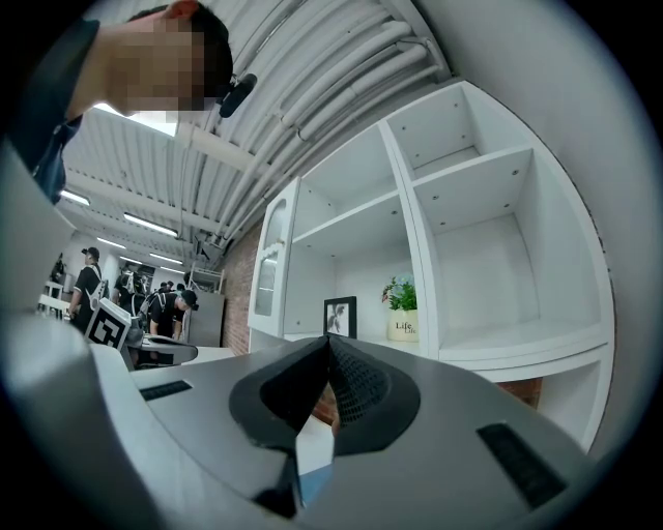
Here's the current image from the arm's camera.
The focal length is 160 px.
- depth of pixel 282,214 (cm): 65.9
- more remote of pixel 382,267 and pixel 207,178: pixel 207,178
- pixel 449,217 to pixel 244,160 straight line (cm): 182.4
